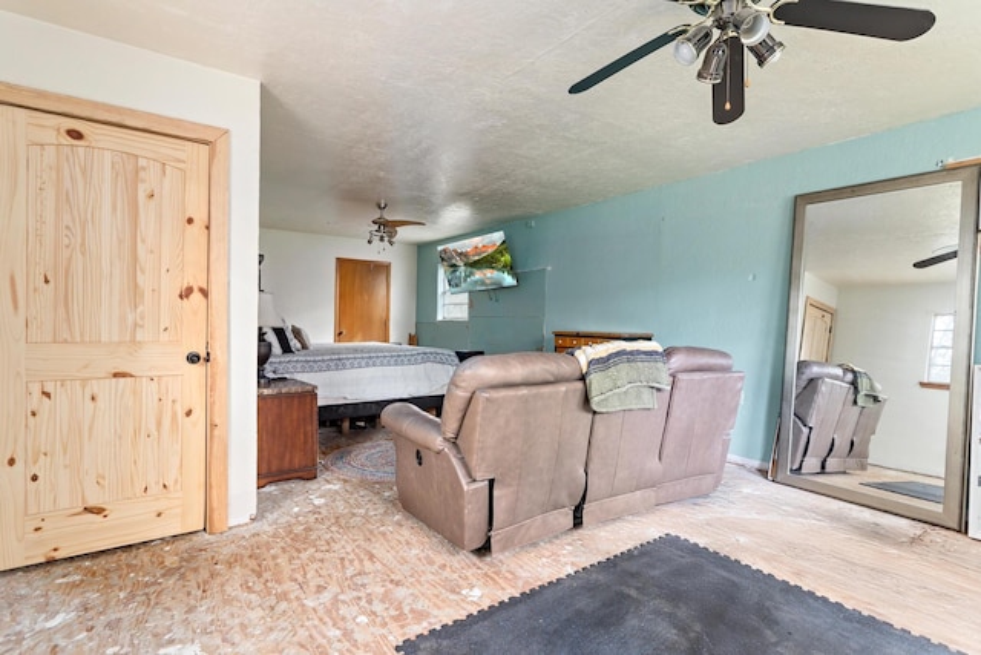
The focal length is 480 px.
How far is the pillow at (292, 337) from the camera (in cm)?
493.4
